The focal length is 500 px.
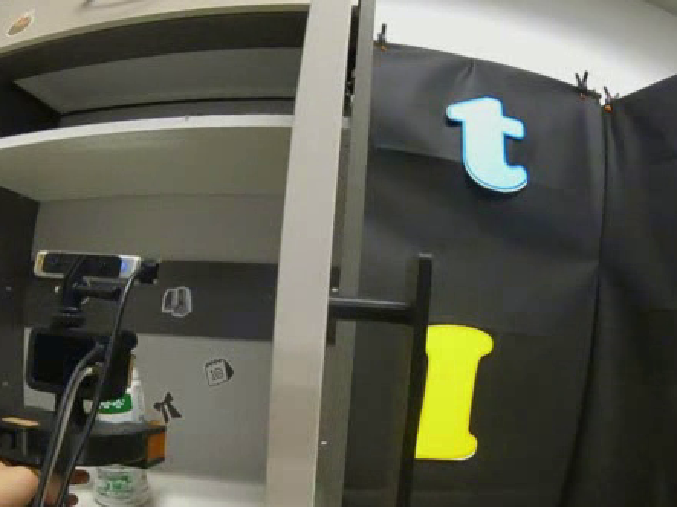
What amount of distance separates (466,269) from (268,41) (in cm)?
68.7

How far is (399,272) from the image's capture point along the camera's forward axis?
1.012 metres

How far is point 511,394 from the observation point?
97.7 centimetres

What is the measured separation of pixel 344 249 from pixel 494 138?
87.1cm

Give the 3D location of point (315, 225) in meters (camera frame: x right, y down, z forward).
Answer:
(-0.007, -0.010, 0.145)

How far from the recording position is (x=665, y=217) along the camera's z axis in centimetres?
90.1

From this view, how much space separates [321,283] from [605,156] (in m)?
1.254

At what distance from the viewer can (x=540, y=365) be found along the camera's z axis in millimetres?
994

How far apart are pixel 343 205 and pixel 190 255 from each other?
0.384 metres

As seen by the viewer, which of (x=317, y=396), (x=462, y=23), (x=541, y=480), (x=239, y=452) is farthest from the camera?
(x=462, y=23)

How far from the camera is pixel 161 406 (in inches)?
25.81

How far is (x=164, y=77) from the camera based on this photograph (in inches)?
24.65

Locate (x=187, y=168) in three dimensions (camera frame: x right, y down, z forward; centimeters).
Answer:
(-18.1, -12.4, 57.4)

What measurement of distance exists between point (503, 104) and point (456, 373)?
762mm

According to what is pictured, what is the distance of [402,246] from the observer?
3.363 ft

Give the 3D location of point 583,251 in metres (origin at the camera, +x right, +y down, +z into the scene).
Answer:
(0.572, -0.031, 1.060)

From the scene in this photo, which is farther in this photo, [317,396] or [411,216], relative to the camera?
[411,216]

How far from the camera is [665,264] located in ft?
2.876

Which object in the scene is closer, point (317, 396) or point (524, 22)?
point (317, 396)

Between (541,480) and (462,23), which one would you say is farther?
(462,23)

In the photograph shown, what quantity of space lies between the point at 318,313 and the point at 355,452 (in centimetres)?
90.5

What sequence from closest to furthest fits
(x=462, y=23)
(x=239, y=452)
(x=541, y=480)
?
(x=239, y=452), (x=541, y=480), (x=462, y=23)

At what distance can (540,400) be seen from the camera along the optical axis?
979mm
